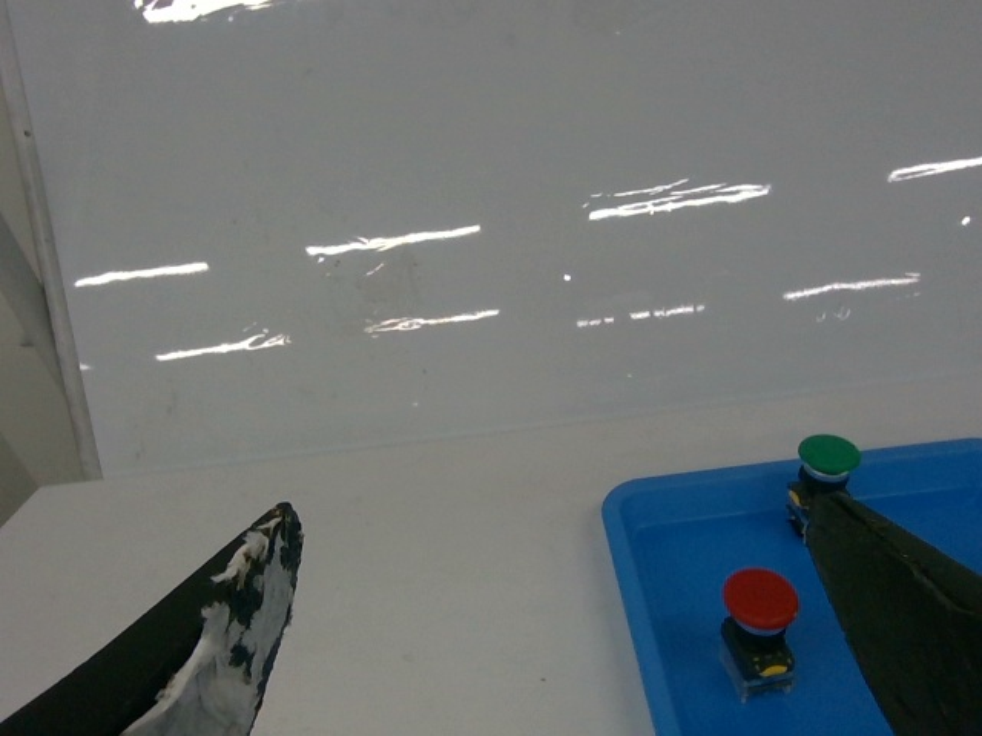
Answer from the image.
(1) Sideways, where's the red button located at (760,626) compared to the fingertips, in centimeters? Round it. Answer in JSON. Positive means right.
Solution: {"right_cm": 12}
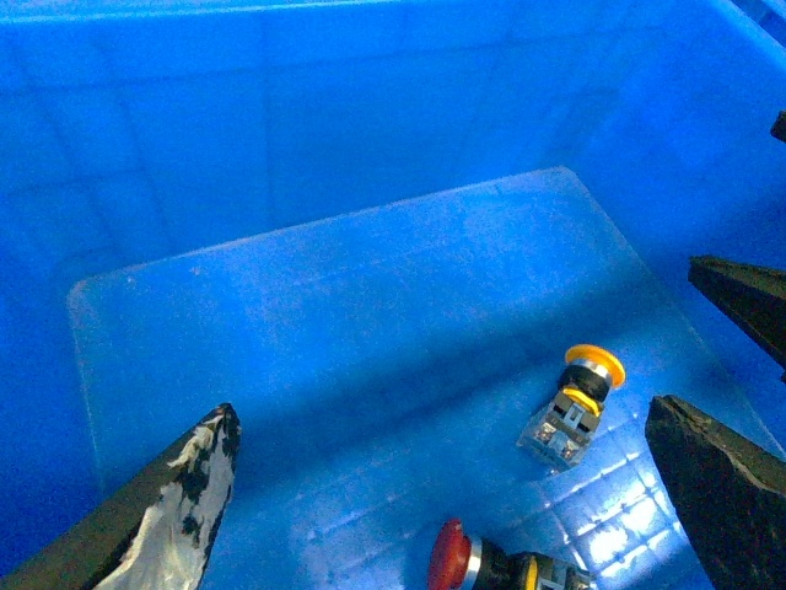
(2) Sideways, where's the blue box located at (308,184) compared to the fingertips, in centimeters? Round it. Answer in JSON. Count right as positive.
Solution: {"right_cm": -7}
